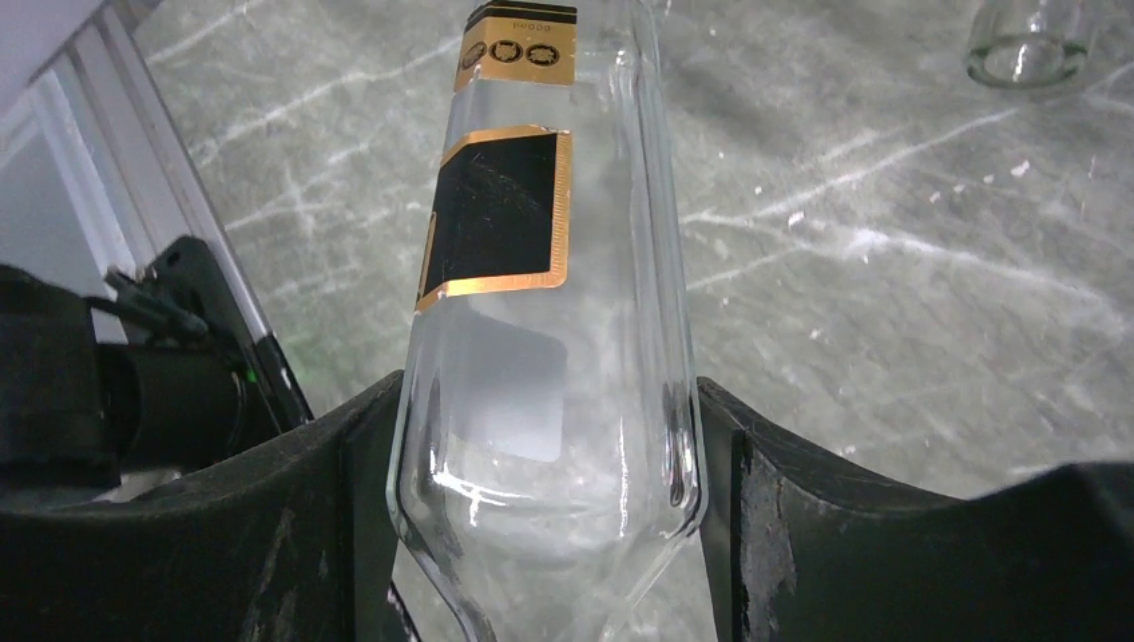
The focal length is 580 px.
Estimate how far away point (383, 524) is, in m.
0.123
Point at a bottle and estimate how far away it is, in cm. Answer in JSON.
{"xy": [544, 491], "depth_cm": 11.1}
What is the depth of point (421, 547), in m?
0.112
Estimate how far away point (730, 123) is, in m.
0.257
